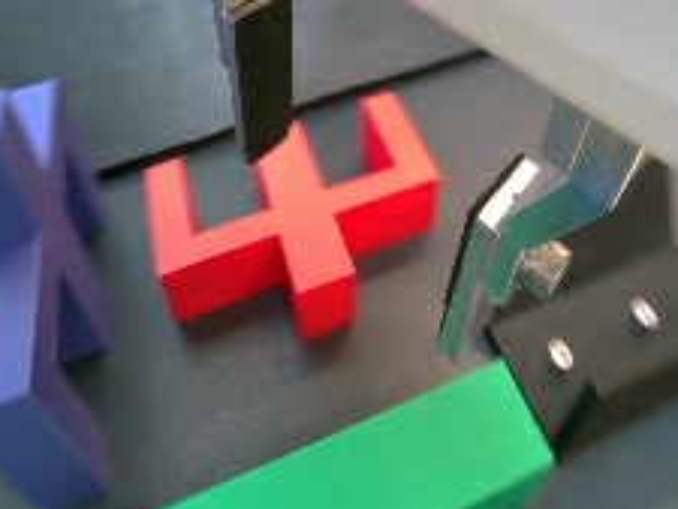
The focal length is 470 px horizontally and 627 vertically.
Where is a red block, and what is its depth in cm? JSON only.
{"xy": [305, 236], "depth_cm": 24.2}
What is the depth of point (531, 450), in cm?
17.7
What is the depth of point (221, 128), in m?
0.32
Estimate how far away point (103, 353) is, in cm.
24.9
